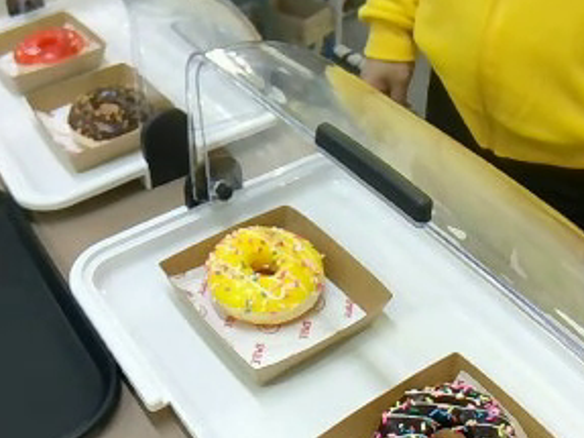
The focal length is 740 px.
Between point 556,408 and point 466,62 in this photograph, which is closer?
point 556,408

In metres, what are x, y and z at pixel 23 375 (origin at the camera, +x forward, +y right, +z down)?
(0.535, -0.208, 0.120)

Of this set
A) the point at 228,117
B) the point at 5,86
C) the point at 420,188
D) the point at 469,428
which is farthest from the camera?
the point at 5,86

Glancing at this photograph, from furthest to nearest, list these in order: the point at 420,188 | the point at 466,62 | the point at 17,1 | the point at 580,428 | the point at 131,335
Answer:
1. the point at 17,1
2. the point at 466,62
3. the point at 131,335
4. the point at 580,428
5. the point at 420,188

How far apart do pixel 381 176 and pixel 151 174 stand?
360 mm

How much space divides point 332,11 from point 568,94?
203.5 cm

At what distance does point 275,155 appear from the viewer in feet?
2.390

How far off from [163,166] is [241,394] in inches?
10.64

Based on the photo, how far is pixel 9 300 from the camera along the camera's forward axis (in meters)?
0.596

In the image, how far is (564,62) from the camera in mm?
671

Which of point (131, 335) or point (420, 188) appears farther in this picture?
point (131, 335)

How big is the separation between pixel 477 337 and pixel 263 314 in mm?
169

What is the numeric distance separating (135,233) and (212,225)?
6.9 cm

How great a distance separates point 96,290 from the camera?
586 mm

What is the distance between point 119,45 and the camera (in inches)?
37.08

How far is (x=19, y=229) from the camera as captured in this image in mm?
664

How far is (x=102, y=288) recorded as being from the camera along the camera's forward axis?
0.597 meters

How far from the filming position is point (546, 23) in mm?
655

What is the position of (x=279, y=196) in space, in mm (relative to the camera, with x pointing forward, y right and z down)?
(689, -11, -21)

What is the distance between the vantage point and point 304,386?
0.529m

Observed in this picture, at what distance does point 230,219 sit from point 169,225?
0.056 metres

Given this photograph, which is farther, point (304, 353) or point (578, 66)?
point (578, 66)

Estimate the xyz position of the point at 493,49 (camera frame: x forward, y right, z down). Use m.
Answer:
(0.722, 0.206, -0.173)
